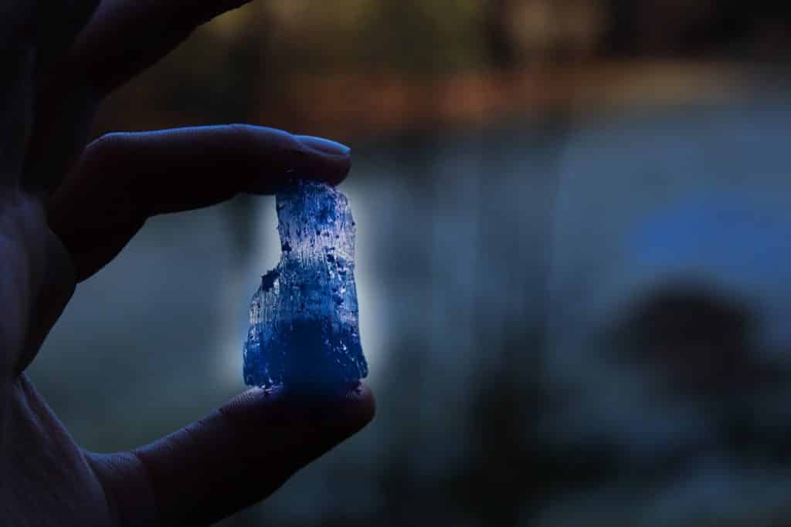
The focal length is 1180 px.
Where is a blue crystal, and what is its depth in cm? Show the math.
Pixel: (307, 298)
Edges: (298, 388), (320, 184)
Span in the image = √((320 - 298)² + (388 - 184)²) = 205 px
Actual span ≈ 4.7 cm
Depth = focal length × actual span / span in the image = 1180 × 4.7 / 205 = 27.1 cm
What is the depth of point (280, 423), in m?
0.252
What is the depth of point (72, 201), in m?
0.248
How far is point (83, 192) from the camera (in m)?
0.249
